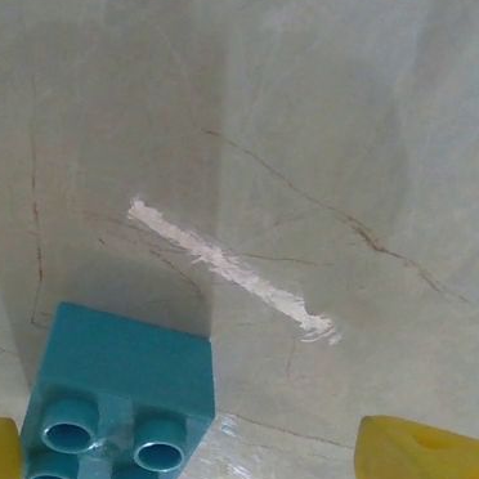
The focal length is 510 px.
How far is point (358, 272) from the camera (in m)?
0.094
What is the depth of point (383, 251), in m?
0.091
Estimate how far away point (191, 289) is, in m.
0.096
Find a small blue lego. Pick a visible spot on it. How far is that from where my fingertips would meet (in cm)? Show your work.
Where the fingertips would meet: pixel (187, 442), depth: about 9.3 cm
Small blue lego: pixel (122, 407), depth: about 8.7 cm
Ahead = object depth - fingertip depth = 8.7 - 9.3 = -0.6 cm
Right of the fingertips: about -1.1 cm
Down from the fingertips: about -0.8 cm
Total distance = sqrt(ahead^2 + right^2 + down^2) = sqrt((-0.6)^2 + (-1.1)^2 + (-0.8)^2) = 1.5 cm
